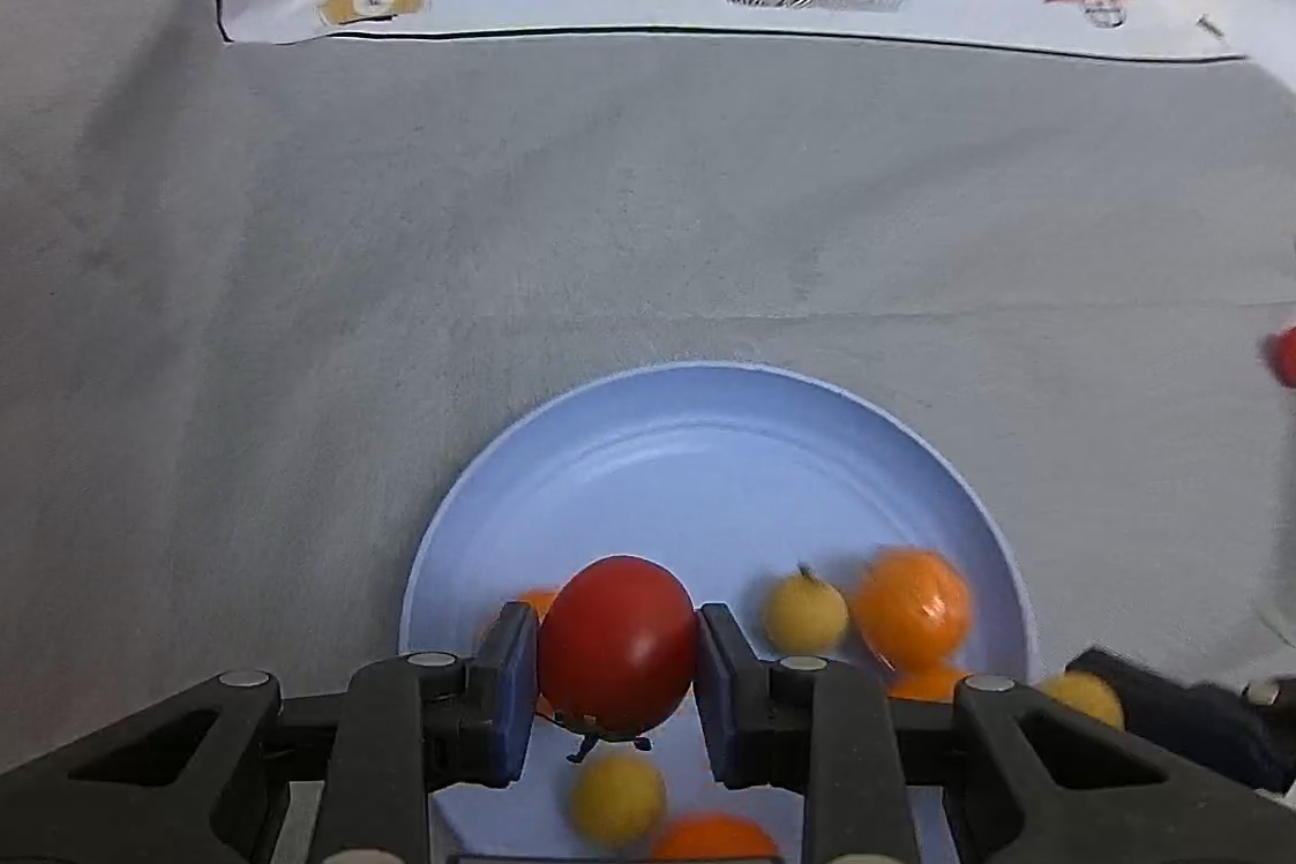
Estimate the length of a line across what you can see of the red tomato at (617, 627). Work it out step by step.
Real size ≈ 3.1 cm
Edge pixels: (611, 739), (622, 555)
Apparent size = √((622 − 611)² + (739 − 555)²) = 184 px
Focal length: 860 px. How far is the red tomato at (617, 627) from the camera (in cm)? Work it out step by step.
Distance = focal length × real size / apparent size = 860 × 3.1 / 184 = 14.5 cm
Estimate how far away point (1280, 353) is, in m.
0.335
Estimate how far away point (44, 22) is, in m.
0.242
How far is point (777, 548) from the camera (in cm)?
27.6
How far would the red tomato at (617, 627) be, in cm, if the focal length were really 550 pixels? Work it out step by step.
Distance = focal length × real size / apparent size = 550 × 3.1 / 184 = 9.3 cm
